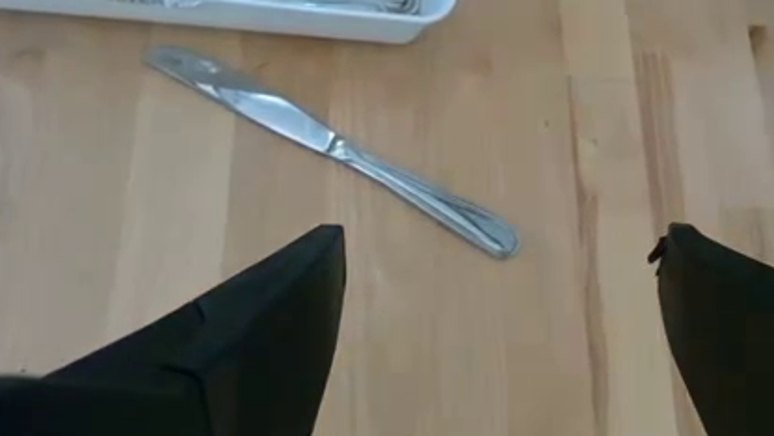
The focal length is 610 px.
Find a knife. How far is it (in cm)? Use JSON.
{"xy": [326, 149], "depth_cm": 31.4}
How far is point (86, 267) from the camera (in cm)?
27.2
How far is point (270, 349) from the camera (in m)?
0.07
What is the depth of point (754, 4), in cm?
42.6
